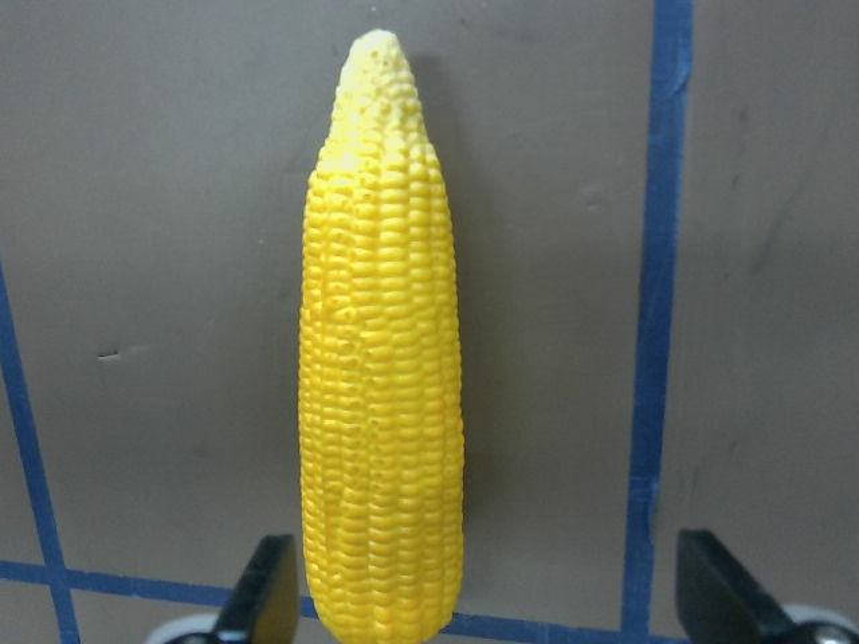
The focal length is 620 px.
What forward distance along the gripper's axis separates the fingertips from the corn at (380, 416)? Around 1.1 centimeters.
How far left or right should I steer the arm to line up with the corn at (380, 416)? Left by 2.7 centimeters.
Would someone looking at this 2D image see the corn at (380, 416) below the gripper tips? No.
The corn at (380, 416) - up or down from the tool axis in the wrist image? Up.
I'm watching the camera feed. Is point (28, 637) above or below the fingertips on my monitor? Below.
